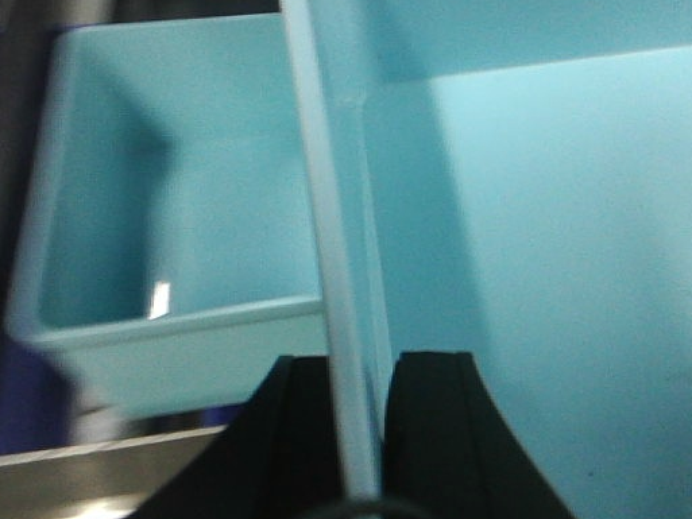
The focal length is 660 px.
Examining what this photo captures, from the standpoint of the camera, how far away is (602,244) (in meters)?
0.200

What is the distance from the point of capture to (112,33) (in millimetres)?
413

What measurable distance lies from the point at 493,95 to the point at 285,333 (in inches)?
6.14

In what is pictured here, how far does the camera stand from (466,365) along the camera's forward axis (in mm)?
106

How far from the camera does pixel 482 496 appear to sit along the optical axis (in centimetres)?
7.6

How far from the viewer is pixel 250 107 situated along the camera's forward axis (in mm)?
476

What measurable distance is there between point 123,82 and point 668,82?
0.347m

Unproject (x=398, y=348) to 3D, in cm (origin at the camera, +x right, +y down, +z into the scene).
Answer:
(1.6, 2.7, 20.2)

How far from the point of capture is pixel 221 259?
1.480ft

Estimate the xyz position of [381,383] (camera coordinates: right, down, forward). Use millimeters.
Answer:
(6, 23, 125)

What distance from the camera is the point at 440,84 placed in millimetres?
225

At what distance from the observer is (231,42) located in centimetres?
42.8

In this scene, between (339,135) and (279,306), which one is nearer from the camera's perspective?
(339,135)

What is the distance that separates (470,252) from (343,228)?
0.093m

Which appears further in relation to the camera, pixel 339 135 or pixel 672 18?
pixel 672 18

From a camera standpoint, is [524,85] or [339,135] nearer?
[339,135]

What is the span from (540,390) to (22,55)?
1.761 ft
